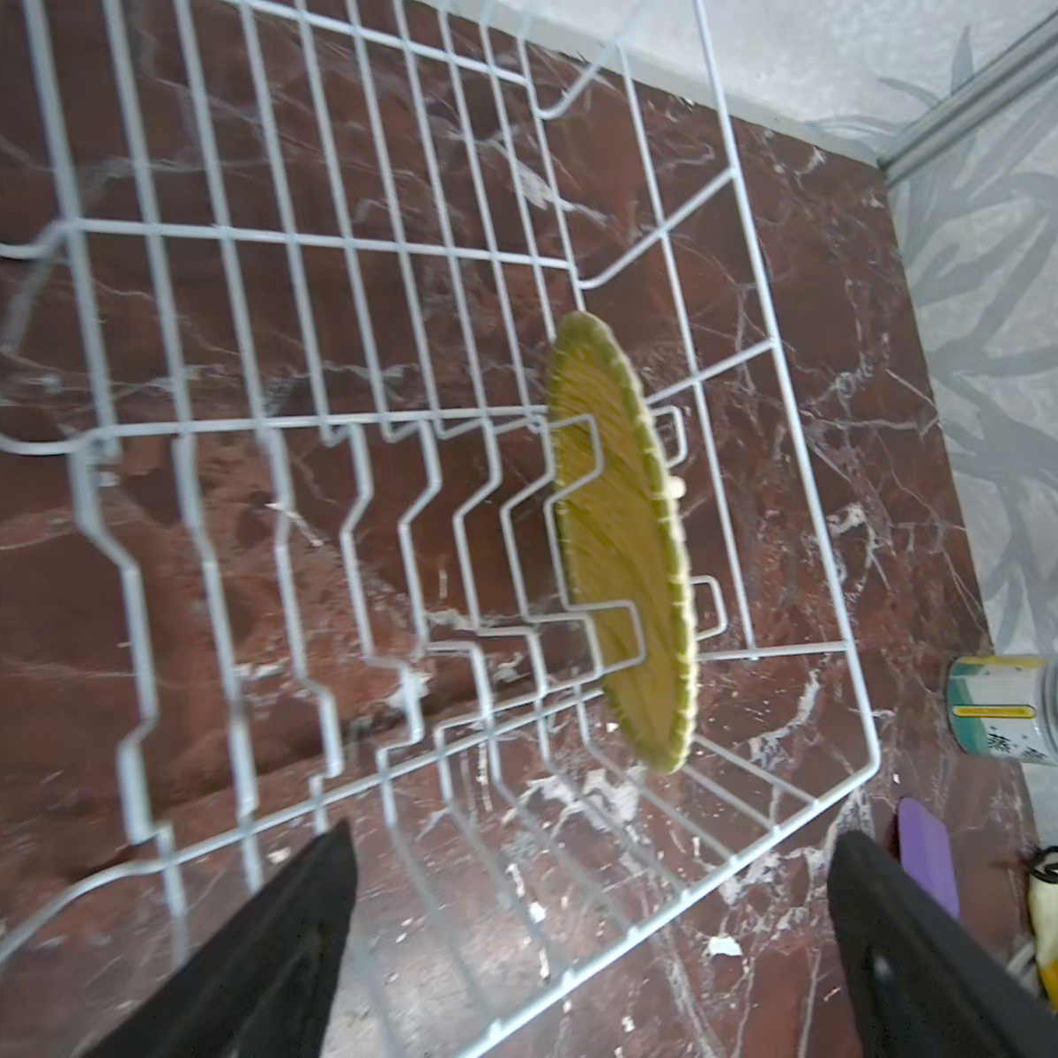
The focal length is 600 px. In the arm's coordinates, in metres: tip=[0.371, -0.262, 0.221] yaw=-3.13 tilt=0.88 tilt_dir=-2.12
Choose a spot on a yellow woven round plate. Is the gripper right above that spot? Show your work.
Yellow woven round plate: pixel (602, 516)
Where the gripper would land: (336, 750)
Offset right in the image ≈ 0.091 m
Offset up in the image ≈ 0.096 m
Image right, in the arm's axes = (cos(yaw), sin(yaw)) = (cos(-3.13), sin(-3.13)) = (-1.000, -0.012)
Image up, in the arm's axes = (-sin(yaw), cos(yaw)) = (0.012, -1.000)
Move = offset right × image right + offset up × image up = 0.091 × (-1.000, -0.012) + 0.096 × (0.012, -1.000) = (-0.090, -0.097) m
Goal = tip + move = (0.371, -0.262) + (-0.090, -0.097) = (0.281, -0.359) m
Length of the move = √((-0.090)² + (-0.097)²) = 0.132 m
Lined up (within 0.02 m)? 0.132 ≥ 0.02, so no
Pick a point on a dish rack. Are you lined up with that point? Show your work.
Dish rack: pixel (537, 850)
Where the gripper would land: (336, 750)
Offset right in the image ≈ 0.102 m
Offset up in the image ≈ -0.051 m
Image right, in the arm's axes = (cos(yaw), sin(yaw)) = (cos(-3.13), sin(-3.13)) = (-1.000, -0.012)
Image up, in the arm's axes = (-sin(yaw), cos(yaw)) = (0.012, -1.000)
Move = offset right × image right + offset up × image up = 0.102 × (-1.000, -0.012) + (-0.051) × (0.012, -1.000) = (-0.103, 0.050) m
Goal = tip + move = (0.371, -0.262) + (-0.103, 0.050) = (0.268, -0.212) m
Length of the move = √((-0.103)² + 0.050²) = 0.114 m
Lined up (within 0.02 m)? 0.114 ≥ 0.02, so no
